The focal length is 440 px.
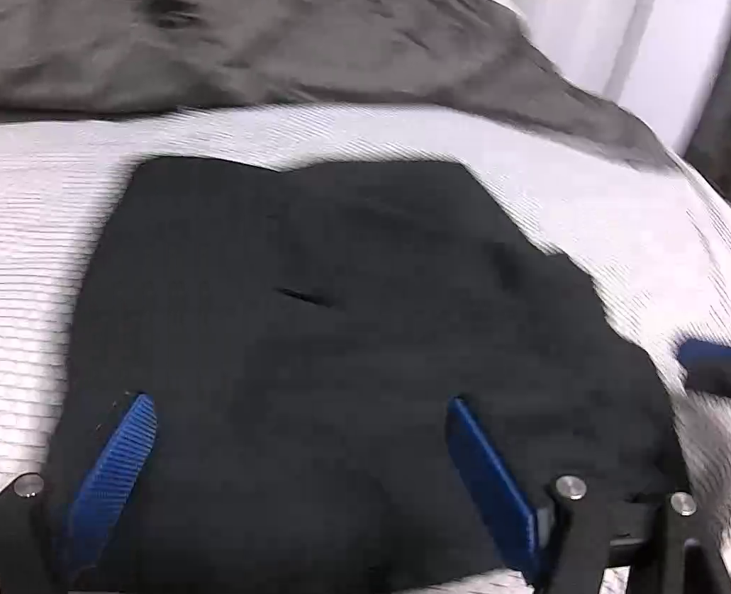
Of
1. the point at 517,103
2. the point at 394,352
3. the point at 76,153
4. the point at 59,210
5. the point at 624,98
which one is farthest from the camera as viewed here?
the point at 624,98

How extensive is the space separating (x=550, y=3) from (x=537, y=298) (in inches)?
98.16

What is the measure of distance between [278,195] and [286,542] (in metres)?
0.184

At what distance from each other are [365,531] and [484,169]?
428mm

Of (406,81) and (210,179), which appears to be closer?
(210,179)

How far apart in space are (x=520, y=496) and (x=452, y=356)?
13.6 cm

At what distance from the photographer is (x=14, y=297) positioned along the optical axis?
20.3 centimetres

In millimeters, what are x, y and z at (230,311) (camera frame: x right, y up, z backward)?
(-60, -7, -189)

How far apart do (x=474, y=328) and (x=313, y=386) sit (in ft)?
0.314

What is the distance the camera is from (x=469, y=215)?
306mm

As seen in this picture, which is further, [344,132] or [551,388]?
[344,132]

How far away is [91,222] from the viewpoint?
26.8 cm

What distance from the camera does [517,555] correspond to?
6.9cm

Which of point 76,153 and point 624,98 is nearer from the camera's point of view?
point 76,153

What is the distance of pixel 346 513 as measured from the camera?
14.4 centimetres

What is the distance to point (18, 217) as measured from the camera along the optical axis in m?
0.251

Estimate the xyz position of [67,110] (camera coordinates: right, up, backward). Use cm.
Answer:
(-32.6, 20.9, -37.5)

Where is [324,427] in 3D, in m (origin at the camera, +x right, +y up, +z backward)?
(-0.015, -0.050, -0.165)

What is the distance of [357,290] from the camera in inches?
8.75

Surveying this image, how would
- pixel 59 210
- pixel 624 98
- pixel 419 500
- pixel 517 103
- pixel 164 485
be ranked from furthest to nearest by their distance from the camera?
1. pixel 624 98
2. pixel 517 103
3. pixel 59 210
4. pixel 419 500
5. pixel 164 485

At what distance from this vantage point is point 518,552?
0.225 ft

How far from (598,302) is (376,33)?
20.09 inches

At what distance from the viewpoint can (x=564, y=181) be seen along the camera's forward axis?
1.703 ft
